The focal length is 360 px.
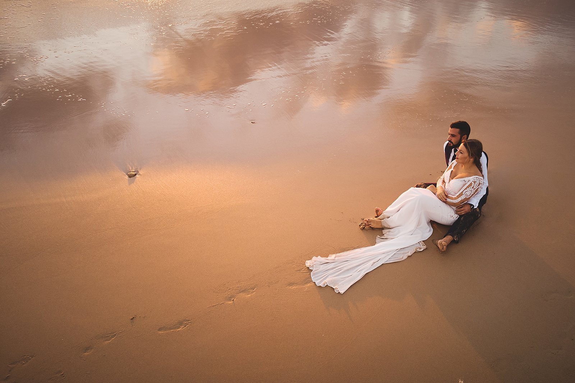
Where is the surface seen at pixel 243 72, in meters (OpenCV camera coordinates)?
(-0.74, -1.99, 6.04)

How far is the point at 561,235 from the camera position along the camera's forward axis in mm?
3160

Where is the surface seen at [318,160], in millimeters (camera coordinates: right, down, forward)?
(369, -359, 4246)

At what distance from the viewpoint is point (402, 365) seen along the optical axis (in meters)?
2.36

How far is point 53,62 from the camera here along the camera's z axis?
6.20m

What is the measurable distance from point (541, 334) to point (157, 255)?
2968 millimetres

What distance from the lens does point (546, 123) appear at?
15.3ft

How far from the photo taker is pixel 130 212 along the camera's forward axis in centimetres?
353

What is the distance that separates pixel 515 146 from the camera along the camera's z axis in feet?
14.2

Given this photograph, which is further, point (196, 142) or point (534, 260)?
point (196, 142)

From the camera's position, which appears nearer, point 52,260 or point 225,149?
point 52,260

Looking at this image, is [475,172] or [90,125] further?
[90,125]

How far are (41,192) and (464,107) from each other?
536 centimetres

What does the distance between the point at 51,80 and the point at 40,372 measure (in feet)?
16.3

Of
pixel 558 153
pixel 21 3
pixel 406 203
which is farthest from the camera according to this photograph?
pixel 21 3

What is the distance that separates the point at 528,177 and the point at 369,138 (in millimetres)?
1779

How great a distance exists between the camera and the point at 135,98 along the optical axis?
17.6 feet

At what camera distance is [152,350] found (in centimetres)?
246

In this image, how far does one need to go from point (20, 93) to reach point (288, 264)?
5.09 metres

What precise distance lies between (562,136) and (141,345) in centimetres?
506

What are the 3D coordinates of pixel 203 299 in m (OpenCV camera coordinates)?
(-0.64, 0.83, 2.78)

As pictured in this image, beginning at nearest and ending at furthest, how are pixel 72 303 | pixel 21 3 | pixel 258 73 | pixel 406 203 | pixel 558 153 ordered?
1. pixel 72 303
2. pixel 406 203
3. pixel 558 153
4. pixel 258 73
5. pixel 21 3

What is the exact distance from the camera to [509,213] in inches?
134
